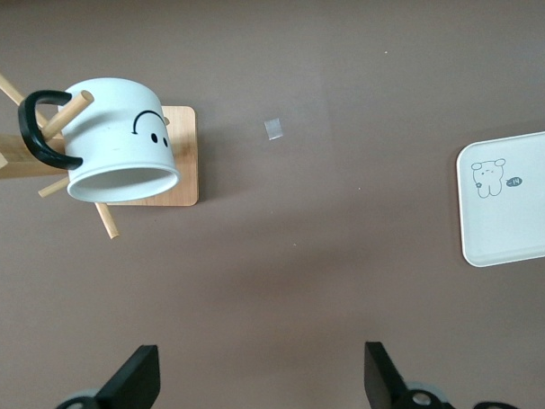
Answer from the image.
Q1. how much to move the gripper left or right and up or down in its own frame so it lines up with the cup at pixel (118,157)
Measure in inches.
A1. Left by 4.8 inches; up by 4.0 inches

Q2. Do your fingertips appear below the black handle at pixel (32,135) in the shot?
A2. Yes

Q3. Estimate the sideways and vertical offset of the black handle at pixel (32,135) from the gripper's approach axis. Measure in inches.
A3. Left by 6.6 inches; up by 4.5 inches

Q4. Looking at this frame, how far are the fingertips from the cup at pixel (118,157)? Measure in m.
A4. About 0.199 metres

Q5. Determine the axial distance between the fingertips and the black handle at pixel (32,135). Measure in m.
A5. About 0.089 metres

